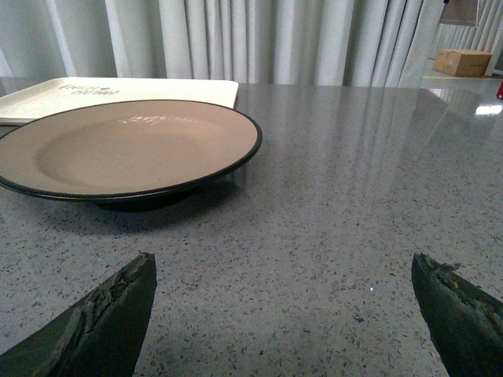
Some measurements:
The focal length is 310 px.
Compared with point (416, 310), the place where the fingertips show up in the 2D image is higher.
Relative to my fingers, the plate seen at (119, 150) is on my left.
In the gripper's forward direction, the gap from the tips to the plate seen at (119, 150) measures 20.9 cm.
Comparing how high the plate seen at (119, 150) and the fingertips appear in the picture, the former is higher.
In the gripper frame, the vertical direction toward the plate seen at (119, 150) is down.
